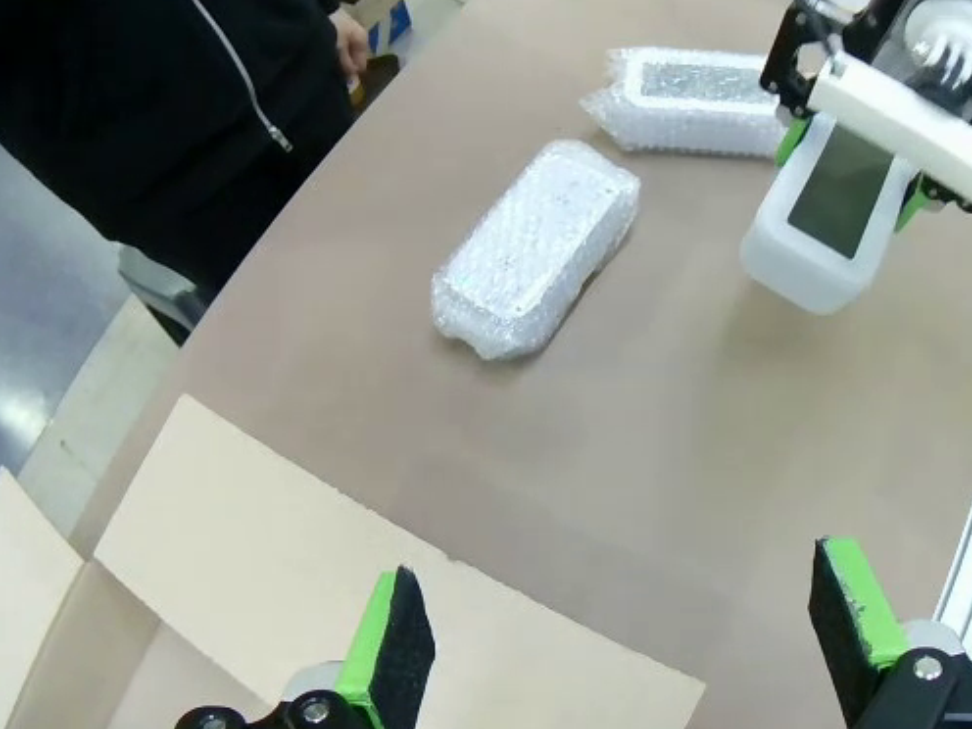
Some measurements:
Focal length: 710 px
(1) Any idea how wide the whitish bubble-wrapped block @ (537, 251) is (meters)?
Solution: 0.088
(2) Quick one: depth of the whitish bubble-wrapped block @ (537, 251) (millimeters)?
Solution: 480
